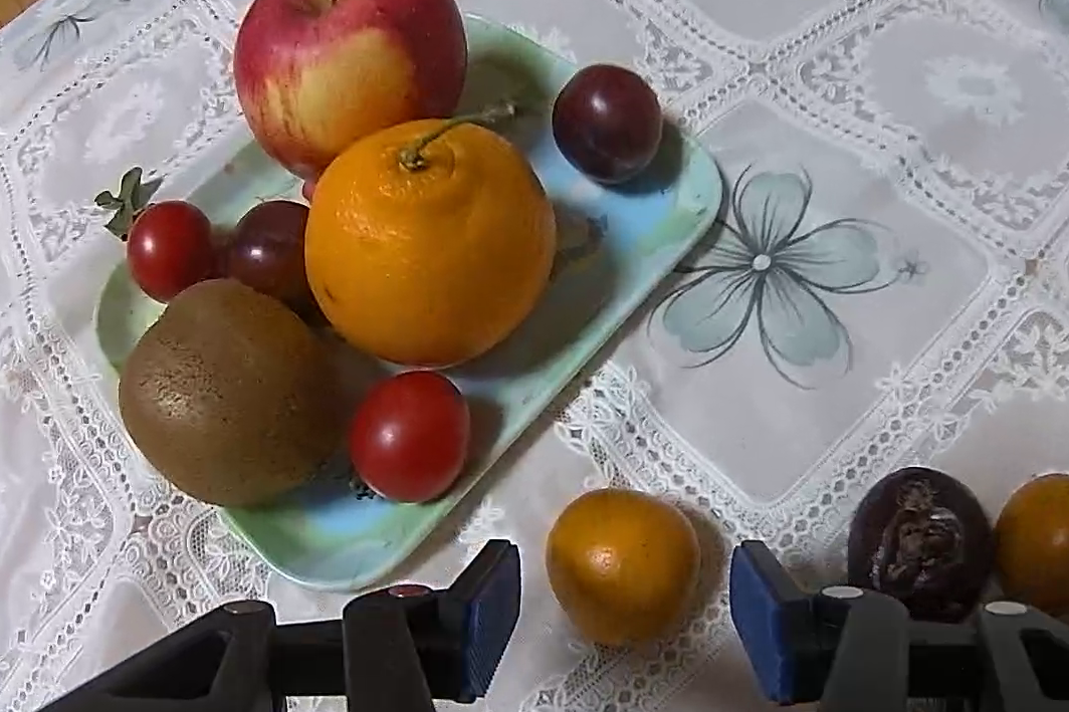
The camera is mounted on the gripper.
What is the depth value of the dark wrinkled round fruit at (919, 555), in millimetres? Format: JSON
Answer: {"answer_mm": 172}
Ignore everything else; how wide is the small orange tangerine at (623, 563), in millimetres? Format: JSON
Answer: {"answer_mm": 36}
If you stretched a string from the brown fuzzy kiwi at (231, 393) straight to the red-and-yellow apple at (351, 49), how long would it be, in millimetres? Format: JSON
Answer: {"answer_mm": 96}
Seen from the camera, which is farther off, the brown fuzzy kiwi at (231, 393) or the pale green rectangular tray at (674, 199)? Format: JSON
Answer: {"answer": "pale green rectangular tray"}
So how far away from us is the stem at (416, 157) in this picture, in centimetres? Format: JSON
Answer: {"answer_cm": 16}
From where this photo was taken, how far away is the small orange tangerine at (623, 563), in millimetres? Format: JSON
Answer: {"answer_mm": 164}
